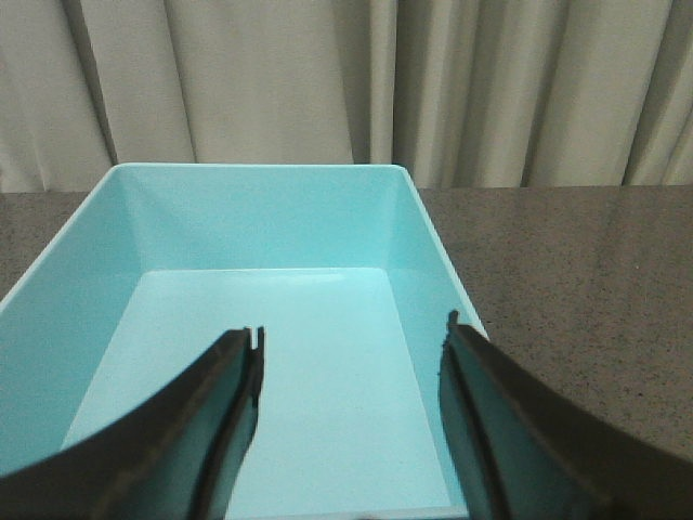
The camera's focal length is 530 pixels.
what depth is the surface at (480, 170) at
(A) 0.70 m
(B) 1.15 m
Answer: A
Now determine: the surface at (609, 477) or the surface at (10, 151), which is farther from the camera?
(A) the surface at (10, 151)
(B) the surface at (609, 477)
Answer: A
which is nearer, the surface at (674, 274) or the surface at (444, 361)
(A) the surface at (674, 274)
(B) the surface at (444, 361)
Answer: B
What distance is there between the surface at (519, 479) and the surface at (674, 274)?
(A) 0.87 m
(B) 0.52 m
Answer: B
Along the viewing direction, how far away is the surface at (519, 479)?
(A) 0.08 m
(B) 0.14 m
Answer: A
What depth would a depth sensor at the camera report for the surface at (661, 53)?
(A) 0.64 m
(B) 0.14 m
(C) 1.38 m
(D) 0.30 m
Answer: A
